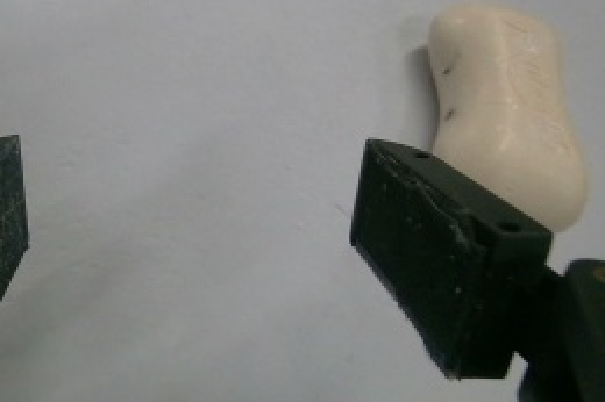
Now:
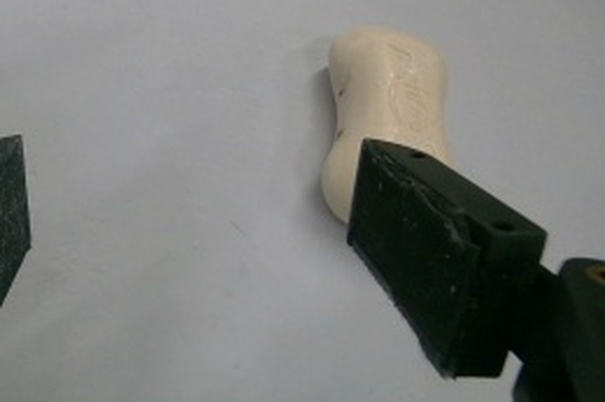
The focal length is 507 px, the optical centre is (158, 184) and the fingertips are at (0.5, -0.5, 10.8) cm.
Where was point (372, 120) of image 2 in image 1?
[488, 99]
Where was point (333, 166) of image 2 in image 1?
[448, 146]
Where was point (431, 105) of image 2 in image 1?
[553, 85]
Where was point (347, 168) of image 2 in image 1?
[466, 149]
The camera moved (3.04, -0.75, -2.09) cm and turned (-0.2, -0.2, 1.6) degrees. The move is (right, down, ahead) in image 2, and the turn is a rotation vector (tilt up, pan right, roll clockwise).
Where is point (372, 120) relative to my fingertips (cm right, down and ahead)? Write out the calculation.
Match in image 1: (488, 99)
Lens distortion: small
Without the rotation = (488, 99) rotated by (0.2, 0.2, -1.6) degrees = (488, 88)
Disparity in x = 488 - 372 = 116 px
Pixels from centre = 488 - 158 = 330 px
Depth = (focal length * move right - pixels from centre * move ahead) / disparity = (507 * 3.04 - 330 * (-2.09)) / 116 = (1541.28 - (-689.7)) / 116 = 2230.98 / 116 = 19.2 cm
Right of the camera = (x - centre x) * depth / focal length = (372 - 158) * 19.2 / 507 = 8.1 cm
Down from the camera = (y - centre y) * depth / focal length = (120 - 184) * 19.2 / 507 = -2.4 cm
From the fingertips = (right, down, depth) - fingertips = (8.1, -2.4, 19.2) - (0.5, -0.5, 10.8) = (7.6, -1.9, 8.4) cm
Between the fingers? no
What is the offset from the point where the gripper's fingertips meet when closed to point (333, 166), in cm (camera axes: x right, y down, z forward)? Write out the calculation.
Match in image 1: (448, 146)
Lens distortion: small
Without the rotation = (448, 146) rotated by (0.2, 0.2, -1.6) degrees = (449, 136)
Disparity in x = 449 - 333 = 116 px
Pixels from centre = 449 - 158 = 291 px
Depth = (focal length * move right - pixels from centre * move ahead) / disparity = (507 * 3.04 - 291 * (-2.09)) / 116 = (1541.28 - (-608.19)) / 116 = 2149.47 / 116 = 18.5 cm
Right of the camera = (x - centre x) * depth / focal length = (333 - 158) * 18.5 / 507 = 6.4 cm
Down from the camera = (y - centre y) * depth / focal length = (166 - 184) * 18.5 / 507 = -0.7 cm
From the fingertips = (right, down, depth) - fingertips = (6.4, -0.7, 18.5) - (0.5, -0.5, 10.8) = (5.9, -0.2, 7.7) cm
Between the fingers? no
